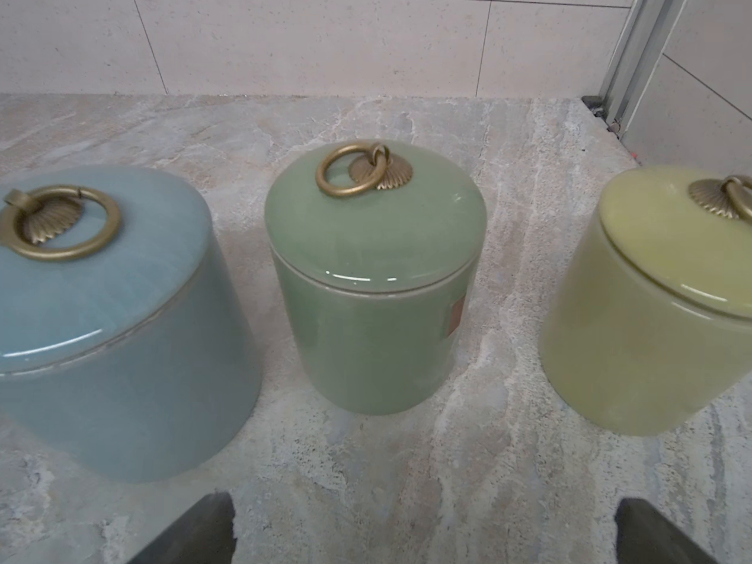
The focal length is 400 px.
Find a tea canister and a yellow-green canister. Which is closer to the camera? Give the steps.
Tea canister: pixel (66, 300), depth ≈ 10.3 cm
Yellow-green canister: pixel (701, 275), depth ≈ 12.7 cm
Depths: 10.3 < 12.7
Closer to the camera: tea canister
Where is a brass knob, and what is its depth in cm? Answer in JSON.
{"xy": [42, 211], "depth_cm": 11.6}
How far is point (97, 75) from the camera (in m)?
0.364
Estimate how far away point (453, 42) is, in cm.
40.5
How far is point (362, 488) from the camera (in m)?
0.166
